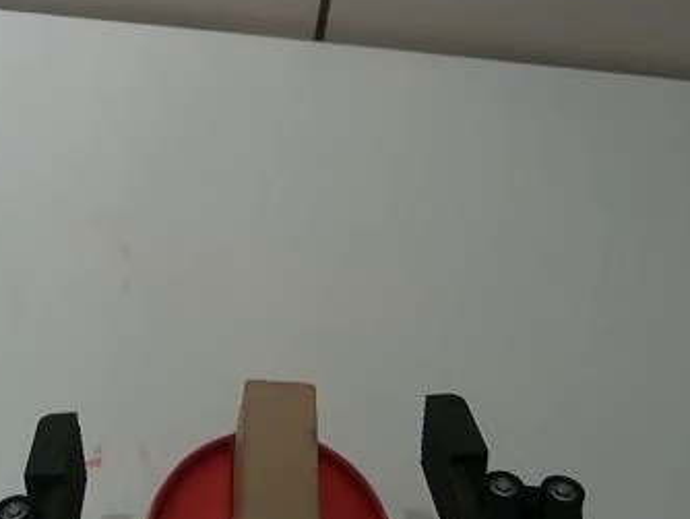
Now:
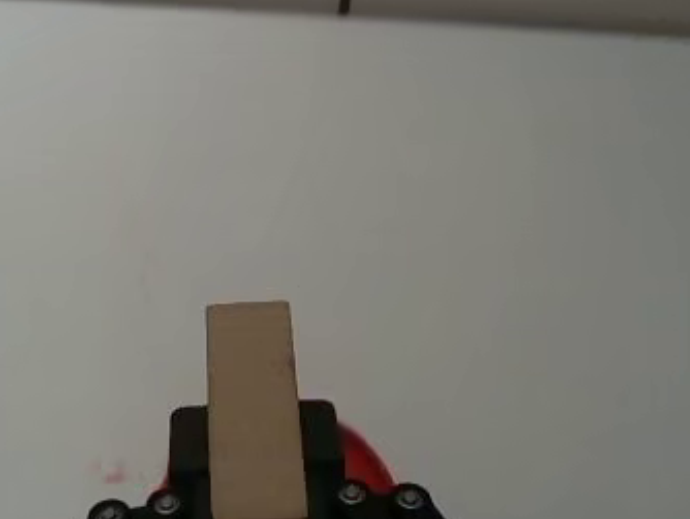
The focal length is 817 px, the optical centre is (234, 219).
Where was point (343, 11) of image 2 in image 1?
[319, 37]
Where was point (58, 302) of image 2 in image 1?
[38, 295]
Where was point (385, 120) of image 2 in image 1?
[353, 139]
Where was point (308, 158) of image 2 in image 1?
[281, 170]
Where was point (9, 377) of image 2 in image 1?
out of view
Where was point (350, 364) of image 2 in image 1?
[317, 361]
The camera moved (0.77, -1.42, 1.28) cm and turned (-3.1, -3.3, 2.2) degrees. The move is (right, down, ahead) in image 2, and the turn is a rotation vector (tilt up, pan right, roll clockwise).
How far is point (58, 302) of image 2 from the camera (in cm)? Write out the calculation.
Same point in image 1: (38, 295)
Lens distortion: small
With the camera's turn undone = (38, 295) rotated by (3.1, 3.3, -2.2) degrees = (90, 256)
Parallax in y = 256 - 302 = -46 px
Pixels from centre = 256 - 219 = 37 px
Depth = (focal length * move down - pixels from centre * move ahead) / parallax = (817 * (-1.42) - 37 * 1.28) / (-46) = (-1160.14 - 47.36) / (-46) = -1207.5 / (-46) = 26.2 cm
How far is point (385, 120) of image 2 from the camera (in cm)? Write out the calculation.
Same point in image 1: (353, 139)
Lens distortion: small
With the camera's turn undone = (353, 139) rotated by (3.1, 3.3, -2.2) degrees = (398, 88)
Parallax in y = 88 - 120 = -32 px
Pixels from centre = 88 - 219 = -131 px
Depth = (focal length * move down - pixels from centre * move ahead) / parallax = (817 * (-1.42) - (-131) * 1.28) / (-32) = (-1160.14 - (-167.68)) / (-32) = -992.46 / (-32) = 31.0 cm
